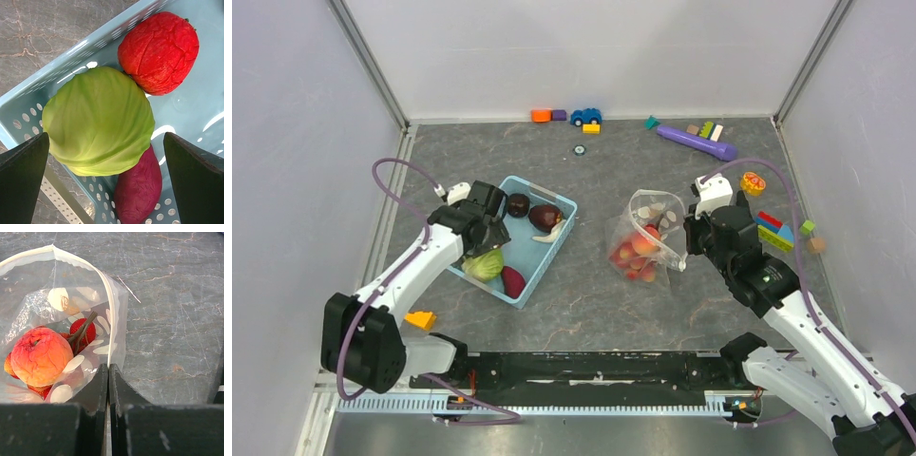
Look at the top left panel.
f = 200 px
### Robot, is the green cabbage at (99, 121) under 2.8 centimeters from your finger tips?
Yes.

